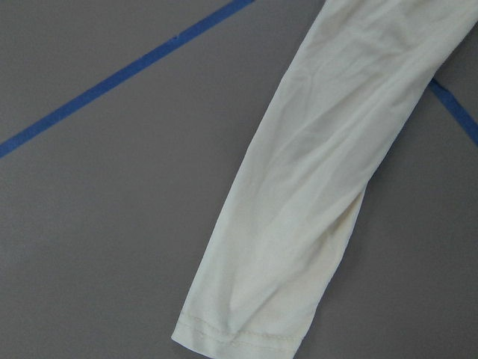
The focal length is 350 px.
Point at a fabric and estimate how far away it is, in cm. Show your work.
Location: (369, 55)
Opposite edges: (256, 132), (363, 191)
Span in the image = sqrt((363 - 256)^2 + (191 - 132)^2) = 122 px
True span ≈ 8.2 cm
Distance from the camera = focal length * true span / span in the image = 350 * 8.2 / 122 = 23.5 cm
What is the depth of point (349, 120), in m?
0.241
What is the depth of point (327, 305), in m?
0.227
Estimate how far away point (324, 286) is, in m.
0.221
